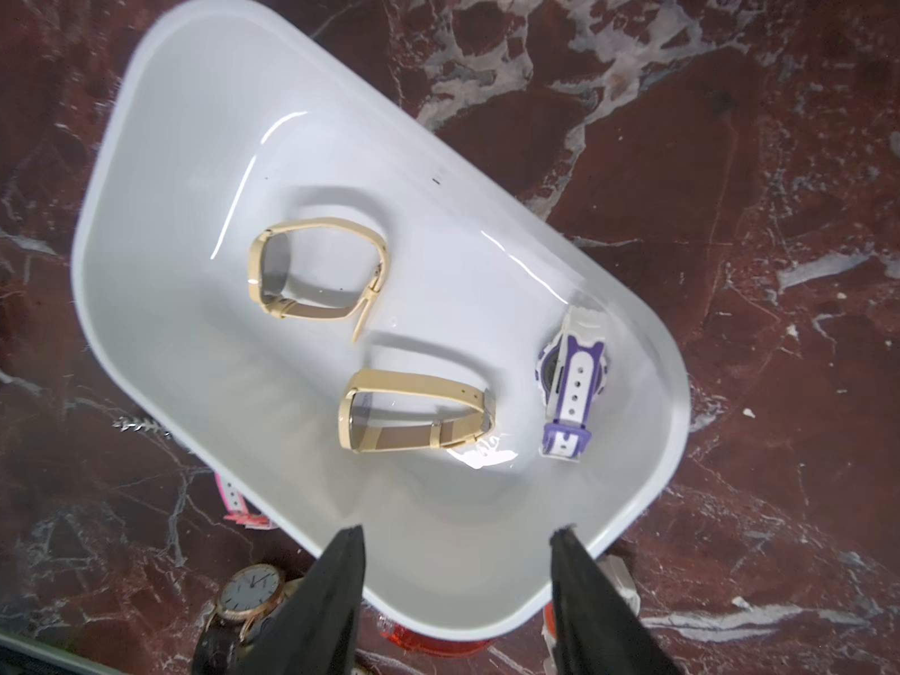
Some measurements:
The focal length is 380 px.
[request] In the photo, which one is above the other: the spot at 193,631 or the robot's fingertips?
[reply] the robot's fingertips
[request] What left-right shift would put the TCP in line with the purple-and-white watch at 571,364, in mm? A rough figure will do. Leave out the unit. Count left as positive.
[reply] -49
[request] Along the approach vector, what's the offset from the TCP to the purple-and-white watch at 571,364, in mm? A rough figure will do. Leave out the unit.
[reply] 74
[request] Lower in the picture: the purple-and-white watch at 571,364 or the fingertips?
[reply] the fingertips
